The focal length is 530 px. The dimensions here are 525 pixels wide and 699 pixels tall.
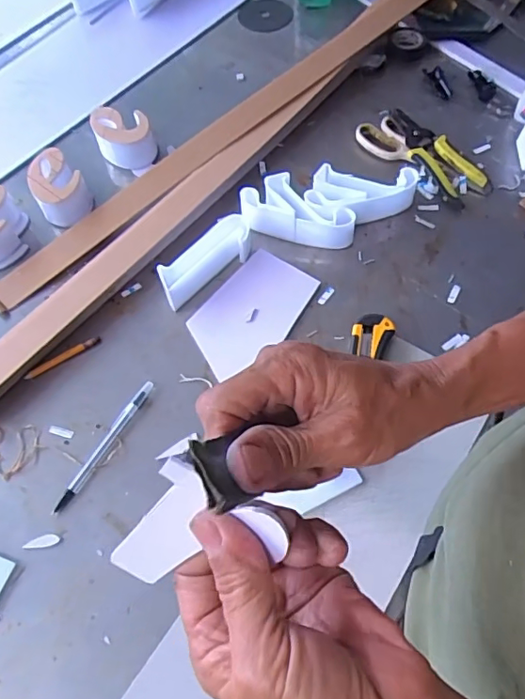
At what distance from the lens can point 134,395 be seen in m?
0.548

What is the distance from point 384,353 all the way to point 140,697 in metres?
0.376

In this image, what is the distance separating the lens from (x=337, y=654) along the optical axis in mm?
199

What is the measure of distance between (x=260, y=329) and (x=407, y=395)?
13.30 inches

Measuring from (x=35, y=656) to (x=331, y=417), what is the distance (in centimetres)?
37.7

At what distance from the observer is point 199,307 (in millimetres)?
594

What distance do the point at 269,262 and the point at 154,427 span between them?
0.235 meters

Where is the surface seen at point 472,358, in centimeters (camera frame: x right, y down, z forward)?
(11.0, 0.5, 27.6)

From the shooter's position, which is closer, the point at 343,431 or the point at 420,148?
the point at 343,431

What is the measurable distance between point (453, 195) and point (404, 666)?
1.940ft

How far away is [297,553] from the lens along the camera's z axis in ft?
0.708

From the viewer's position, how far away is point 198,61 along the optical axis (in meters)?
0.797

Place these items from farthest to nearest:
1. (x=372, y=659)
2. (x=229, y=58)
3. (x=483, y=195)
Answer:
(x=229, y=58)
(x=483, y=195)
(x=372, y=659)

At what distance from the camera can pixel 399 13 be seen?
2.636 feet

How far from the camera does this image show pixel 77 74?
0.832 metres

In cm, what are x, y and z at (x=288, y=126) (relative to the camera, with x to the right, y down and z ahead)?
(3.5, -30.7, 72.3)

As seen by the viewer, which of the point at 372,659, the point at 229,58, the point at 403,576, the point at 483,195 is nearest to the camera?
the point at 372,659

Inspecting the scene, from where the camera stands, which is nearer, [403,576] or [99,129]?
[403,576]

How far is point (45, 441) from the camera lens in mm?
529

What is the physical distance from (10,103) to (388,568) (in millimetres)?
820

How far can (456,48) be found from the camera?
804mm

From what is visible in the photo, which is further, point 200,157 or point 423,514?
point 200,157

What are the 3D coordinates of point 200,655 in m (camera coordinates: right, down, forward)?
(-0.027, 0.133, 0.229)
